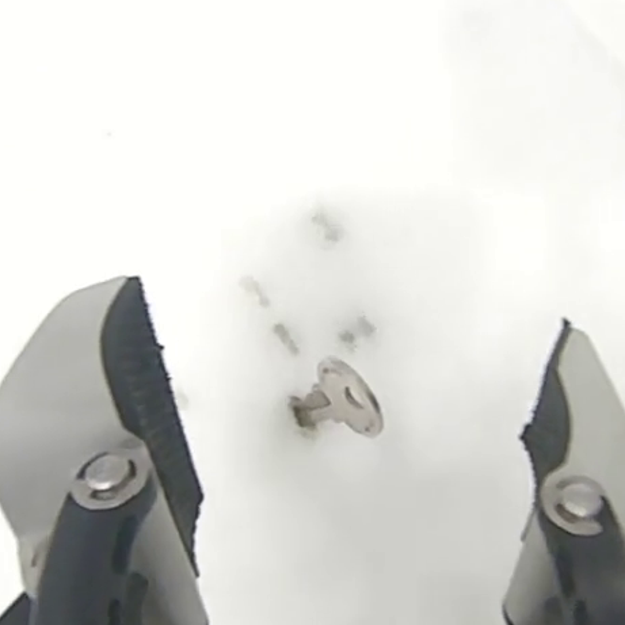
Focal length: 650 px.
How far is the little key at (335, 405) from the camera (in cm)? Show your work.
Physical size ≈ 1.9 cm
Opposite edges: (313, 387), (373, 437)
Apparent size = √((373 - 313)² + (437 - 387)²) = 78 px
Depth = focal length · physical size / apparent size = 650 · 1.9 / 78 = 15.8 cm
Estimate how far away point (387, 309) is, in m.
0.161
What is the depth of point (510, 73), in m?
0.158
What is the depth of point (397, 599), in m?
0.159
